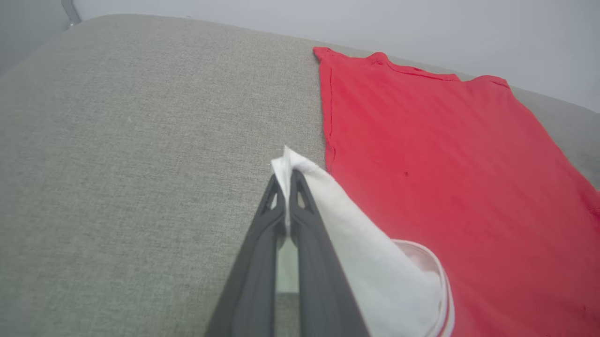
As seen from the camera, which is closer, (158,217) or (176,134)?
(158,217)

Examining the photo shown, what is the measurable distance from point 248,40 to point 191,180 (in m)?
0.257

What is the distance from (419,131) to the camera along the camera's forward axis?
0.265 meters

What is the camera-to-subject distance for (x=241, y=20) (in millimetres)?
523

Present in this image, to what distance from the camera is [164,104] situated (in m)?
0.231

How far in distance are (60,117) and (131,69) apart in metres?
0.091

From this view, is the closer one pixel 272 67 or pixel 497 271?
pixel 497 271

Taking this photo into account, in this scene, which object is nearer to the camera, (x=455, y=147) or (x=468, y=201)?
(x=468, y=201)

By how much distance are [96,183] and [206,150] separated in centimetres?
8.5

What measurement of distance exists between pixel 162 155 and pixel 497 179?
0.335 meters

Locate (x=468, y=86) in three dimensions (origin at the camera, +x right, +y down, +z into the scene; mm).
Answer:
(278, -123, 368)

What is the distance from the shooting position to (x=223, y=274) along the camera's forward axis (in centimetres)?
15.4

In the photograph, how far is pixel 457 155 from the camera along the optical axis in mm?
252

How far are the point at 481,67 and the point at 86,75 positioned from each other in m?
0.798

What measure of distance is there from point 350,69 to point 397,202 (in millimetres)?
209

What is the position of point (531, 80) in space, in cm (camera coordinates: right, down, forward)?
(63.6, -22.2, 59.6)

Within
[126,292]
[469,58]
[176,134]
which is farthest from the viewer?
[469,58]

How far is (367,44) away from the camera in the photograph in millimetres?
551

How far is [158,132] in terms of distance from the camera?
20.9 cm

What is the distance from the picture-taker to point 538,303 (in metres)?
0.178

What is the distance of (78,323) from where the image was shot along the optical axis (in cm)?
12.7

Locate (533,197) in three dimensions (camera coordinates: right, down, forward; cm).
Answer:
(25.3, 3.8, 23.6)

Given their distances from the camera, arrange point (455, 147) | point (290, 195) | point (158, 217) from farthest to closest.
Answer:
point (455, 147) > point (158, 217) > point (290, 195)
